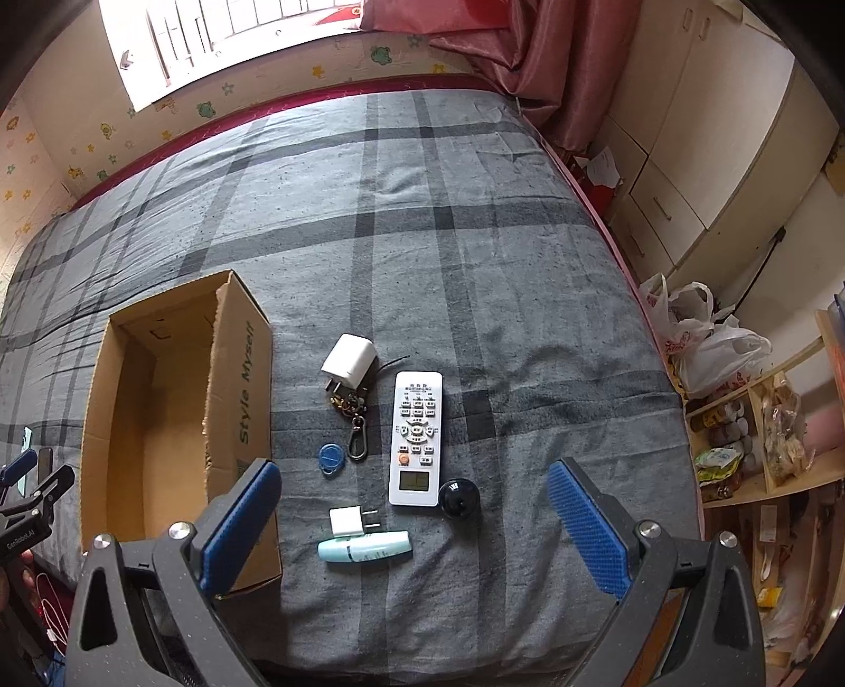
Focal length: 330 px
### Sorting the pale mint tube and the remote by pixel row counted from the top, smallest first, which ends up first in the list: the remote or the pale mint tube? Format: JSON
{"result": "the remote"}

### Rotate this image 180 degrees: would the pale mint tube then appear higher than the remote? Format: JSON
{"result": "yes"}

